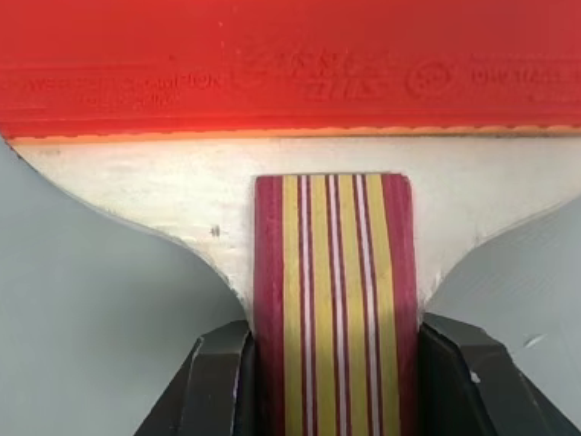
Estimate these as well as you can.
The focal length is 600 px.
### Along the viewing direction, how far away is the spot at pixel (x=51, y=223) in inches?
Roughly 4.5 inches.

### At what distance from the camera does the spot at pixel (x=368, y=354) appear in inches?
Roughly 3.3 inches.

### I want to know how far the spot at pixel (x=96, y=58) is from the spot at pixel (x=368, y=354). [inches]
Roughly 2.6 inches.

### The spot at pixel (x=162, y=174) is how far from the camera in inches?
Roughly 4.0 inches.

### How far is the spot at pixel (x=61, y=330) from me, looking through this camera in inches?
Roughly 4.3 inches.

